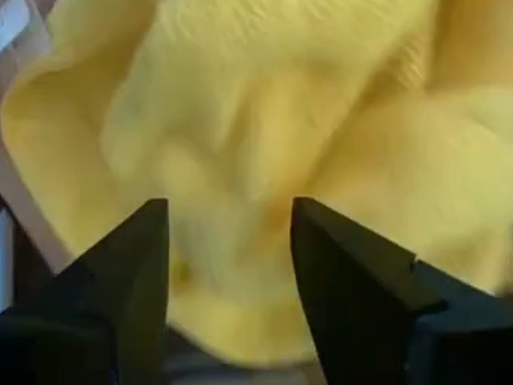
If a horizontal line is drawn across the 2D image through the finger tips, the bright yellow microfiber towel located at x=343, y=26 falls above it.
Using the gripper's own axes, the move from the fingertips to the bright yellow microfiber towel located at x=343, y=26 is 2 cm right, 4 cm up and 1 cm forward.
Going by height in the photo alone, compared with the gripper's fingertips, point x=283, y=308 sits lower.
